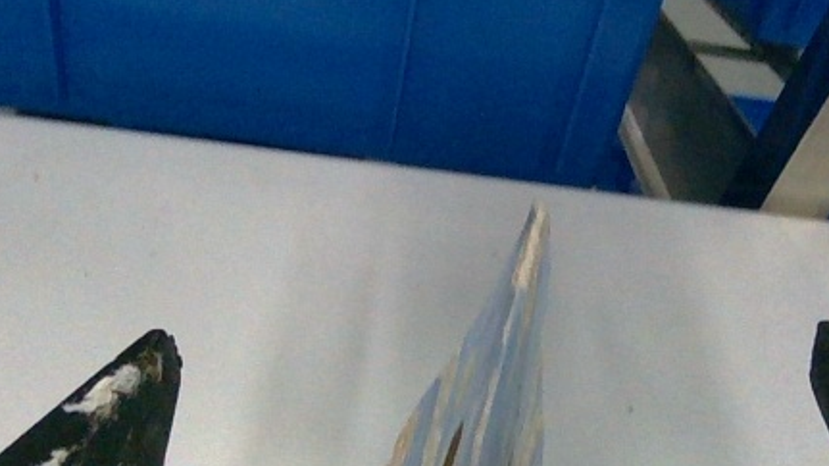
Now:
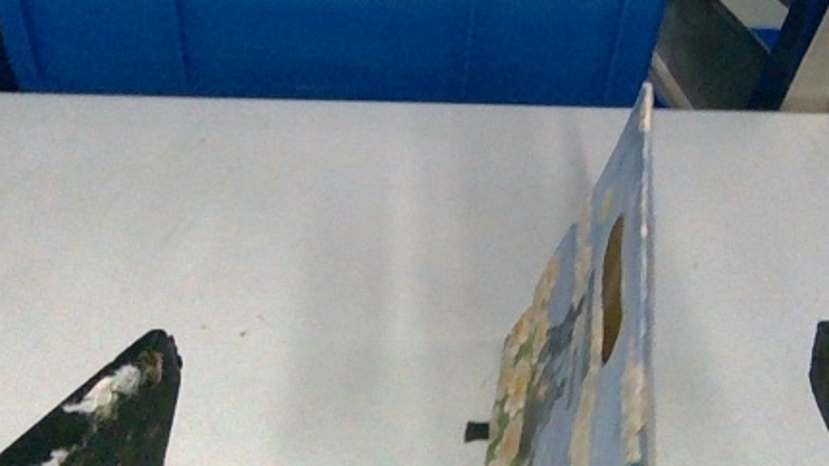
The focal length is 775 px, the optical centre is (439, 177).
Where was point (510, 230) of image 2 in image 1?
[403, 333]
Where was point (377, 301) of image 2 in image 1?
[208, 417]
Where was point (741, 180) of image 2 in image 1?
[704, 293]
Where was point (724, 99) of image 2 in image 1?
[698, 180]
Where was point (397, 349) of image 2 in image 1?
out of view
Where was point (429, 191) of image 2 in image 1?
[312, 270]
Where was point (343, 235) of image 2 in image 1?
[187, 319]
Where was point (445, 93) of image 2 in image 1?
[369, 142]
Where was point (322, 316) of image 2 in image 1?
hidden
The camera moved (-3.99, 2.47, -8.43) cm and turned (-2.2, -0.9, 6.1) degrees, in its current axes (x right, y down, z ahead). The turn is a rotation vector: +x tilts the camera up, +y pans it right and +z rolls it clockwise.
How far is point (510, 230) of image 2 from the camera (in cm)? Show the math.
In image 1: (403, 333)
Lens distortion: small
Corrected for the turn = (403, 333) rotated by (2.2, 0.9, -6.1) degrees = (430, 305)
Shift in x = 430 - 510 = -80 px
Pixels from centre = 430 - 439 = -9 px
Depth = (focal length * move right - pixels from centre * move ahead) / shift = (775 * (-3.99) - (-9) * (-8.43)) / (-80) = (-3092.25 - 75.87) / (-80) = -3168.12 / (-80) = 39.6 cm
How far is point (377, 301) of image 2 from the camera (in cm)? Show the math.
In image 1: (208, 417)
Lens distortion: small
Corrected for the turn = (208, 417) rotated by (2.2, 0.9, -6.1) degrees = (249, 406)
Shift in x = 249 - 377 = -128 px
Pixels from centre = 249 - 439 = -190 px
Depth = (focal length * move right - pixels from centre * move ahead) / shift = (775 * (-3.99) - (-190) * (-8.43)) / (-128) = (-3092.25 - 1601.7) / (-128) = -4693.95 / (-128) = 36.7 cm
